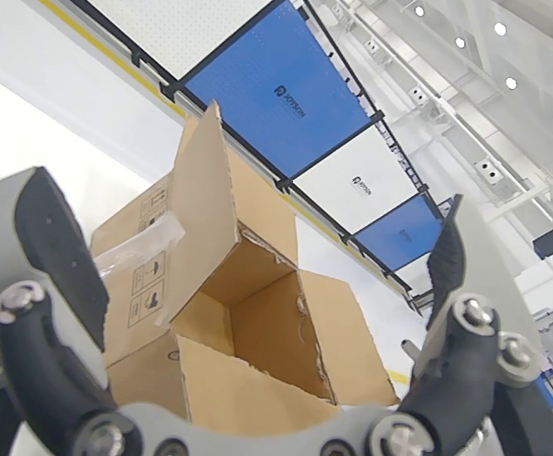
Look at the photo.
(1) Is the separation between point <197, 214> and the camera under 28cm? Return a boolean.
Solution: false
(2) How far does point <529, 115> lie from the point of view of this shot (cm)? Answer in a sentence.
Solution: It's 877.0cm away.
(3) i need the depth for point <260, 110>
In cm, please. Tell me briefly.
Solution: Maybe 301.0cm.
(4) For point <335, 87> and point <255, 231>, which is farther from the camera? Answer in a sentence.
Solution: I think point <335, 87>.
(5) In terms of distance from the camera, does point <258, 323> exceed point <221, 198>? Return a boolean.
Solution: true
